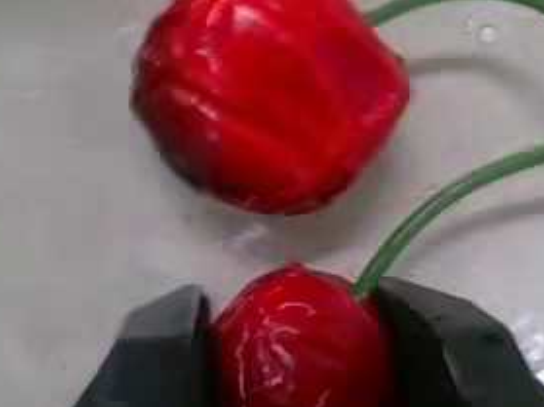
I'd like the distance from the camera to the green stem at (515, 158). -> about 107 millimeters
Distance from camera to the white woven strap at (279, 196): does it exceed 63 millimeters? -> not in view
